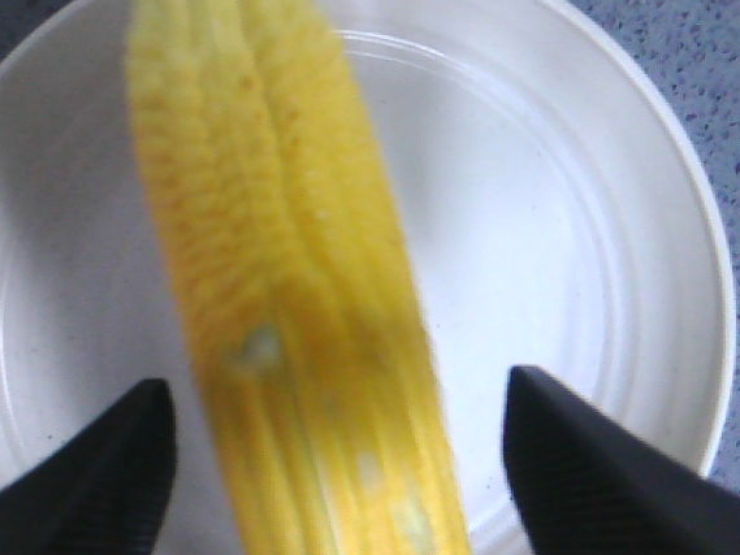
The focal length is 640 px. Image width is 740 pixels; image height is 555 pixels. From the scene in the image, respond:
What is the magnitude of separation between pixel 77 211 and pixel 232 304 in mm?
74

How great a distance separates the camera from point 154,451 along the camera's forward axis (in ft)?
0.339

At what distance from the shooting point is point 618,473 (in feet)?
0.274

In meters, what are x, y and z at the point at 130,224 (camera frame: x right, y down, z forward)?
(-0.060, -0.013, 0.159)

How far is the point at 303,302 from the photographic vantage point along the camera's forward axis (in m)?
0.099

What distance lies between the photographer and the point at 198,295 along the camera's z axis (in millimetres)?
104

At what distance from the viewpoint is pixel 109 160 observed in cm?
15.2

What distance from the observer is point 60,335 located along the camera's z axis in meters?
0.157

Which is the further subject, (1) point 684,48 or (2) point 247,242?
(1) point 684,48

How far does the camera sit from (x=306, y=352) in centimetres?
9.9

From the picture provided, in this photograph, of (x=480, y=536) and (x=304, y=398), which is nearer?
(x=304, y=398)

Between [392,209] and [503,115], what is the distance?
71mm

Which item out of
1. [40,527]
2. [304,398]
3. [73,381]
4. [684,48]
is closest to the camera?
[40,527]

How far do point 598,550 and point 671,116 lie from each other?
0.112 meters

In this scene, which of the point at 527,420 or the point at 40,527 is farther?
the point at 527,420

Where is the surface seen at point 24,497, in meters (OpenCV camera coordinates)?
(-0.043, 0.027, 0.079)

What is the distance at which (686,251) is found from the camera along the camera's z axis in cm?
16.9

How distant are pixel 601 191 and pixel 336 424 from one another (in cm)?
10.6

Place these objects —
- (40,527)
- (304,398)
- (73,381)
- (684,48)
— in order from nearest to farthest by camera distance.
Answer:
1. (40,527)
2. (304,398)
3. (73,381)
4. (684,48)

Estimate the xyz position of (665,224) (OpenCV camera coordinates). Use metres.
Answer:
(0.075, -0.014, 0.169)

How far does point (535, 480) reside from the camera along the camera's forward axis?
11.0 cm

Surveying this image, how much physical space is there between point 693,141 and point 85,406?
180 mm
